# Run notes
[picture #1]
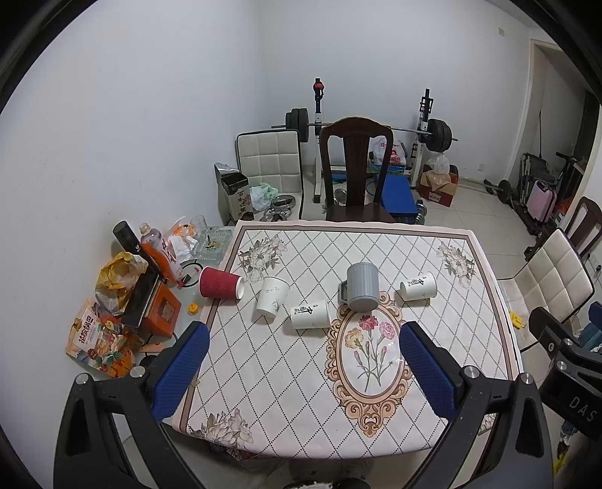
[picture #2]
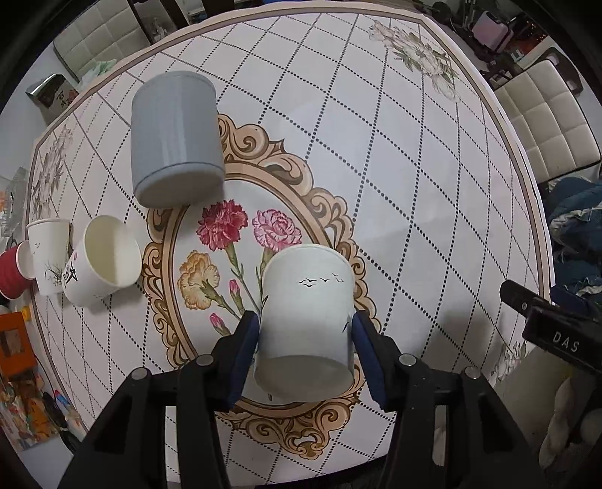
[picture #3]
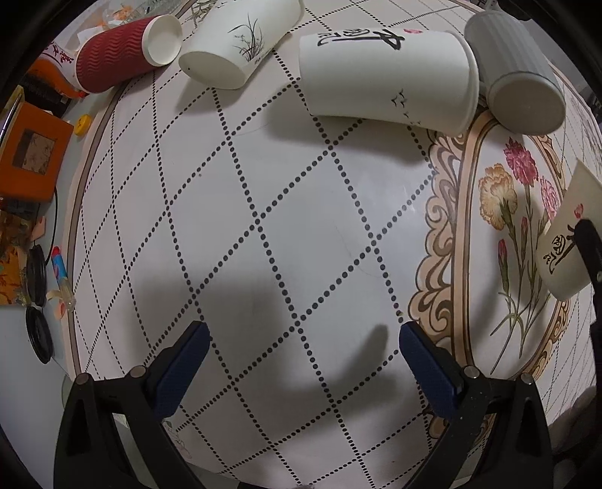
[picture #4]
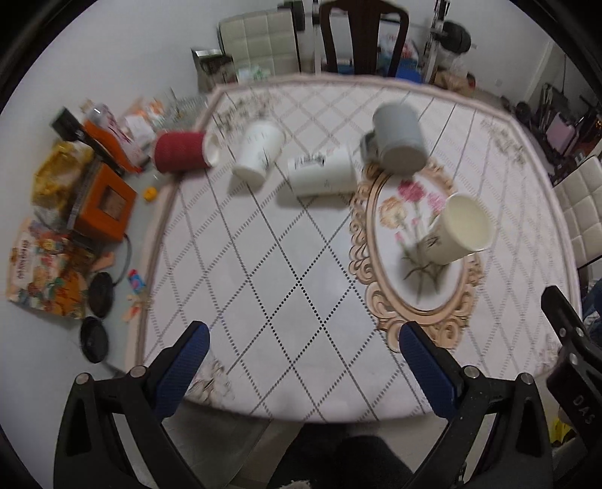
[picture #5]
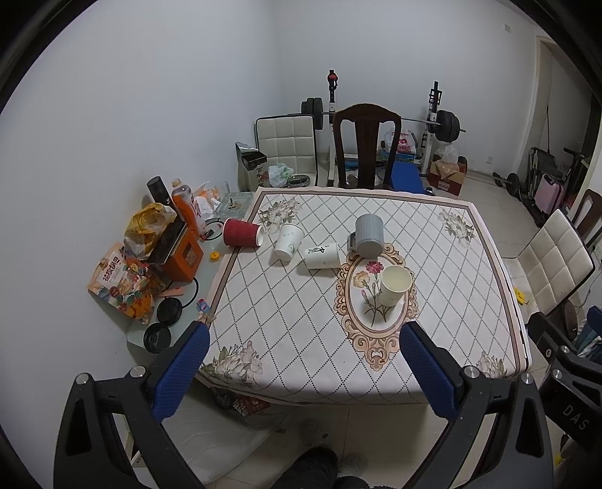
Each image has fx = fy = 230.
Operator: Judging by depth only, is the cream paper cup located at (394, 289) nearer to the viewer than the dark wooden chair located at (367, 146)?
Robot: Yes
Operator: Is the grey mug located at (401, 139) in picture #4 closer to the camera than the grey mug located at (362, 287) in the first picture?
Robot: Yes
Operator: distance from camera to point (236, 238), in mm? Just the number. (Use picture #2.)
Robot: 202
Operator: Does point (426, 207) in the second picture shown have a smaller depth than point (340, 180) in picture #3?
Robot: No
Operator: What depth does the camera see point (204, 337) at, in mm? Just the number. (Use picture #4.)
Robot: 105
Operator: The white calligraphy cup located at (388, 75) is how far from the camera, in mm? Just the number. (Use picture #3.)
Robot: 79
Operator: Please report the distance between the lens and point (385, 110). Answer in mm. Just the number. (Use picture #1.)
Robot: 1829
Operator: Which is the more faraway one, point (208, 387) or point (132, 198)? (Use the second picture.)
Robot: point (132, 198)
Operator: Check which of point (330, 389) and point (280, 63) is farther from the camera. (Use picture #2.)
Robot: point (280, 63)
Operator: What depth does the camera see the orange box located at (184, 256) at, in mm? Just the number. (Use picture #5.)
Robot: 607
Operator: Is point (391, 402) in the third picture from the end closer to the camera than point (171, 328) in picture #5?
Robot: Yes
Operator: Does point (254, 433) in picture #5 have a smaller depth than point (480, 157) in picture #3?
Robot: No
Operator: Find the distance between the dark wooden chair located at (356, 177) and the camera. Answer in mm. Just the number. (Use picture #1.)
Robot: 1283
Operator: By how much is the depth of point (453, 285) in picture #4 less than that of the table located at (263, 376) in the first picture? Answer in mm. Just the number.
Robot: 197
